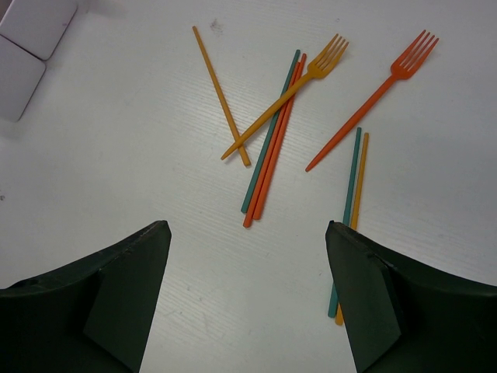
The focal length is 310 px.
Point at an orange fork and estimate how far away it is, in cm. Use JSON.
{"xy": [373, 93], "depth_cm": 30.9}
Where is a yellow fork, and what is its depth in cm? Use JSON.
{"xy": [289, 92], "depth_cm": 31.9}
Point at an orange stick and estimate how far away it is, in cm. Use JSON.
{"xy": [221, 97], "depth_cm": 34.4}
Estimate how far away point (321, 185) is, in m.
0.308
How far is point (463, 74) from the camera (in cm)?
29.2
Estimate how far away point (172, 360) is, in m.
0.317
